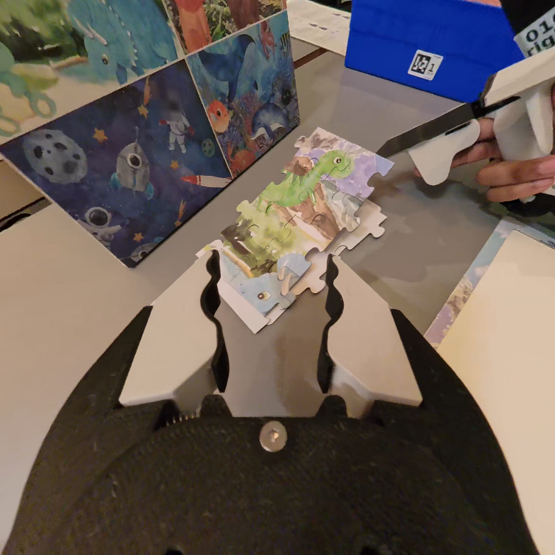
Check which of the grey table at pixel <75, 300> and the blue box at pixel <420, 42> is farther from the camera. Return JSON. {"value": "blue box"}
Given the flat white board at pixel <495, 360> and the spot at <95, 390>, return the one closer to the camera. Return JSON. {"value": "spot at <95, 390>"}
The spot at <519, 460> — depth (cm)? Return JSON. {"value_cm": 15.6}
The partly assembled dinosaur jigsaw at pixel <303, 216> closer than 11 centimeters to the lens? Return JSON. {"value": false}
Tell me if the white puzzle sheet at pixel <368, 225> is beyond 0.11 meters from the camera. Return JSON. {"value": true}
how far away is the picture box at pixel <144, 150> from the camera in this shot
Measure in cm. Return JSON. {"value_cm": 19.2}
